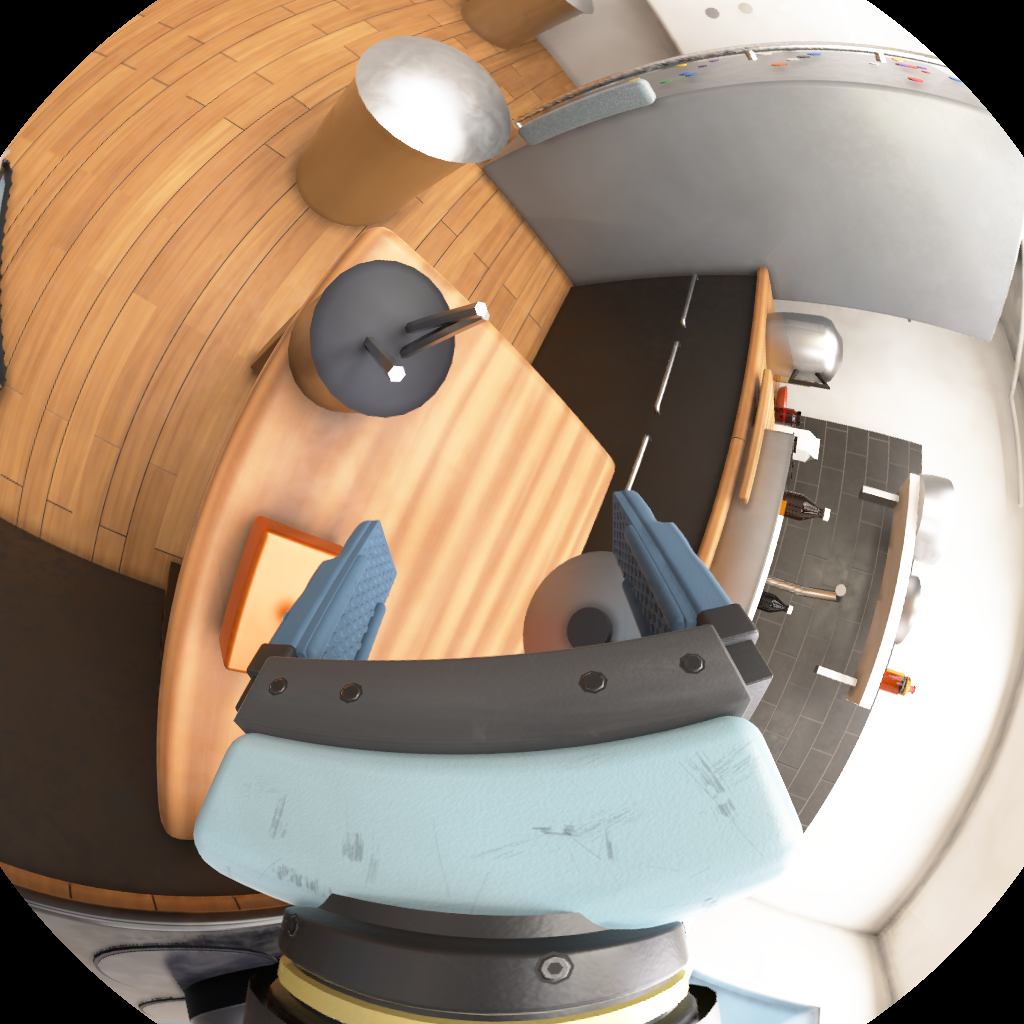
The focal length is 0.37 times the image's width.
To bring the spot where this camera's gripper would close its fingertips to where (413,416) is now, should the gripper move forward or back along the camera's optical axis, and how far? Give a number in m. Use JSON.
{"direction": "forward", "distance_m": 0.161}

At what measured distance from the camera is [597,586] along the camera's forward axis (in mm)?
291

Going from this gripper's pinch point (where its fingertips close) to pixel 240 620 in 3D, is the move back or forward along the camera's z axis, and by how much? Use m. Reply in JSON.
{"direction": "forward", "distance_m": 0.043}

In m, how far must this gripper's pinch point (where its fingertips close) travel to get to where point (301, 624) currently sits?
0.09

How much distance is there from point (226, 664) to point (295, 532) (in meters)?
0.11

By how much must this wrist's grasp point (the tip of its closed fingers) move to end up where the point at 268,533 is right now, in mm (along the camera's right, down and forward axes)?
(-148, 4, 50)

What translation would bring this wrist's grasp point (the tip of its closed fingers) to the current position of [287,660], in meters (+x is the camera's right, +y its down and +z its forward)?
(-0.042, 0.022, -0.087)

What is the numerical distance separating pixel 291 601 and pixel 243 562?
4.5 cm

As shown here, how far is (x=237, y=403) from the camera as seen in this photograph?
0.76 metres

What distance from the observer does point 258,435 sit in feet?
0.73

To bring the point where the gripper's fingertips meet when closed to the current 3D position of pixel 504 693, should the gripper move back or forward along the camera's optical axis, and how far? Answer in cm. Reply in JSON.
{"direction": "back", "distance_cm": 9.6}

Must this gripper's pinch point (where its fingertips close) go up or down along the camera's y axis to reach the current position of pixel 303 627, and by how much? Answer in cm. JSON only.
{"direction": "down", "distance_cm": 2.2}

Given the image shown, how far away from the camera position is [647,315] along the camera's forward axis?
1193 mm

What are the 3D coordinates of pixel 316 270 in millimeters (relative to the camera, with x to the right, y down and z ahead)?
(-543, -670, 793)

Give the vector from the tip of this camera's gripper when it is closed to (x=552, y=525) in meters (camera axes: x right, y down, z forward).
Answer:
(0.060, 0.008, 0.347)

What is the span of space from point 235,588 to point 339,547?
0.09 m

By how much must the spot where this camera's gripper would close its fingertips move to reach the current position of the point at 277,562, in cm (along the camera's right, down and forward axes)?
(-14.7, 2.3, 5.7)

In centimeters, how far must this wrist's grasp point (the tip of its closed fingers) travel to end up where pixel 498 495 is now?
26.2

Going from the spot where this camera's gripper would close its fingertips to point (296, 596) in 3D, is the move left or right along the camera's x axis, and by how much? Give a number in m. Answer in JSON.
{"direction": "left", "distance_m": 0.142}

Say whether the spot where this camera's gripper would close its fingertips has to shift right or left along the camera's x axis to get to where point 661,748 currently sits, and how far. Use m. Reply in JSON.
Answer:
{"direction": "right", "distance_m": 0.027}
